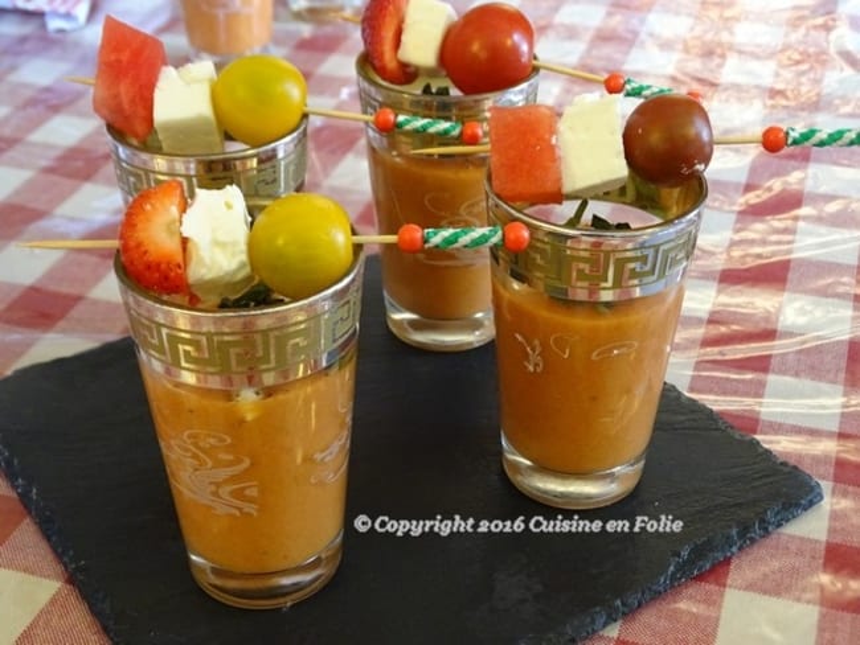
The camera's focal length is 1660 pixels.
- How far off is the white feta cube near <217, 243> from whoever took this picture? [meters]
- Approx. 0.408 m.
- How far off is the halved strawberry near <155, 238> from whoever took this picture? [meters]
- Approx. 0.399 m.
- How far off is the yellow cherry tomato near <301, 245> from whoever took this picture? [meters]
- Approx. 0.398 m.
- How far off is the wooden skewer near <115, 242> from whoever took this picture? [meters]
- Approx. 0.410 m.
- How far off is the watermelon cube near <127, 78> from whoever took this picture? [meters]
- Approx. 0.494 m.
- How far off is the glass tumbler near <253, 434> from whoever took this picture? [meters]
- Approx. 0.409 m.
